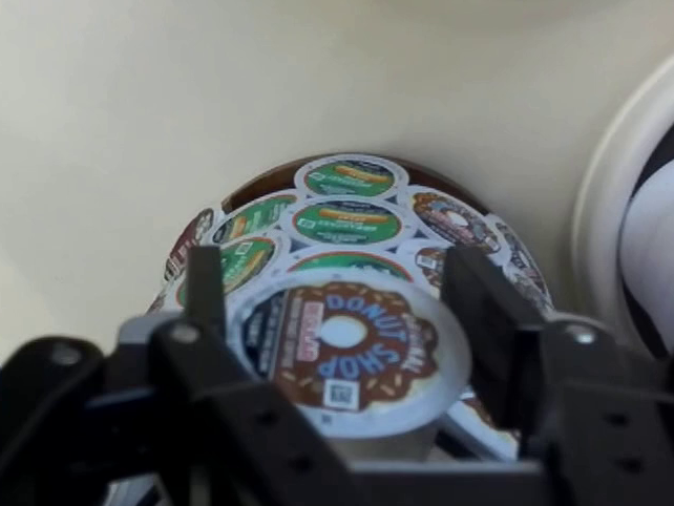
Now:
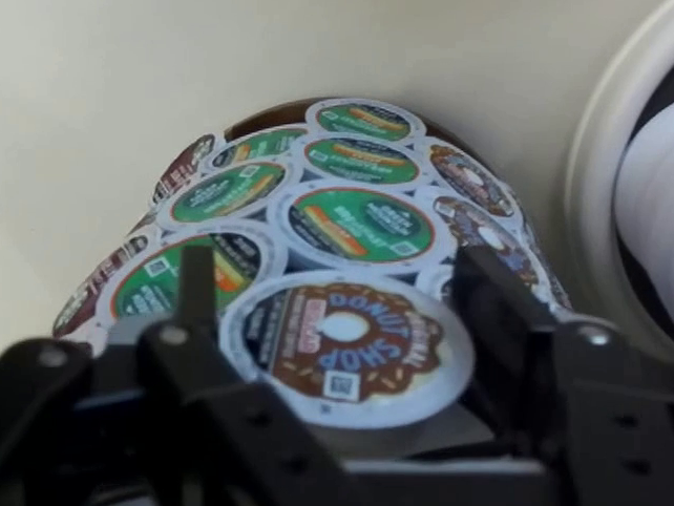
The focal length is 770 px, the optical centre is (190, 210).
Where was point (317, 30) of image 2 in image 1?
[331, 89]
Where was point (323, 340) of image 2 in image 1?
moved
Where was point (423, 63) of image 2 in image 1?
[433, 120]
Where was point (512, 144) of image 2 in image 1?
[520, 196]
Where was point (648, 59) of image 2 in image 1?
[648, 119]
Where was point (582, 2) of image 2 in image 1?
[583, 63]
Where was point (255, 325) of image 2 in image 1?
moved
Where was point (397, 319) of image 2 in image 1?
moved
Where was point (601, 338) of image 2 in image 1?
on the gripper
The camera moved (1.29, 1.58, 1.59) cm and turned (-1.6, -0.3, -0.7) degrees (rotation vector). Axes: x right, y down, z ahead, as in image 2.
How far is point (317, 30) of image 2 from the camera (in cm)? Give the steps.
In image 1: (331, 89)
Lens distortion: small
Without the rotation = (331, 89) rotated by (1.6, 0.3, 0.7) degrees = (337, 69)
Shift in y = 69 - 30 = 39 px
Pixels from centre = 69 - 210 = -141 px
Depth = (focal length × move down - pixels from centre × move ahead) / shift = (770 × 1.58 - (-141) × 1.59) / 39 = (1216.6 - (-224.19)) / 39 = 1440.79 / 39 = 36.9 cm
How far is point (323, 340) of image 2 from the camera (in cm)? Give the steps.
In image 1: it moved, so can't triangulate
Estimated depth ≈ 15.6 cm
